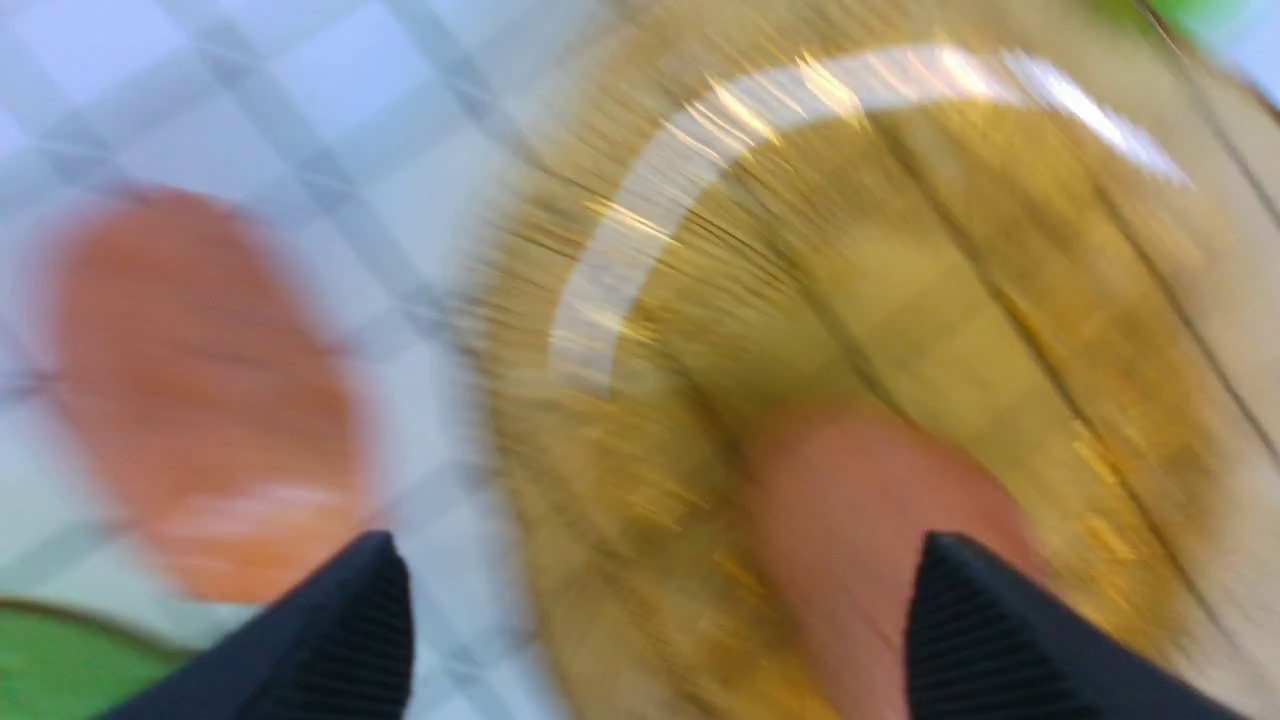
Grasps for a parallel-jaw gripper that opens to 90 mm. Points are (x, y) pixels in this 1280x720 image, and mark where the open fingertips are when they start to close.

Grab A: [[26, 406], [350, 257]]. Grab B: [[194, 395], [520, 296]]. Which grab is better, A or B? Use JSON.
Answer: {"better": "A", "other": "finger_hits_object"}

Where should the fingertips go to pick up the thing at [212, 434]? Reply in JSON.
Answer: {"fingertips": [[88, 483], [372, 327]]}

